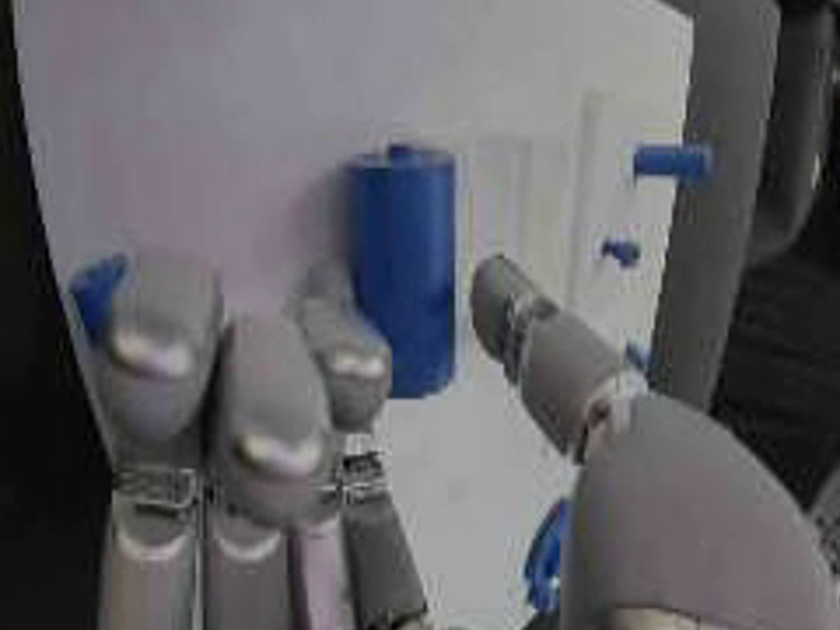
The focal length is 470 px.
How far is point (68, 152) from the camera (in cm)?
8.7
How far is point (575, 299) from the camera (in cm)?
25.2
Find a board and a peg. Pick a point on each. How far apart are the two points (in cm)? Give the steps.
Board: pixel (278, 15), depth ≈ 11.1 cm
Peg: pixel (404, 260), depth ≈ 13.2 cm
Difference in the image plane ≈ 6.3 cm
Depth difference = 13.2 - 11.1 = 2.1 cm
Distance = sqrt(difference in the image plane^2 + depth difference^2) = sqrt(6.3^2 + 2.1^2) = 6.6 cm
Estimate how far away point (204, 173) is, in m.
0.113
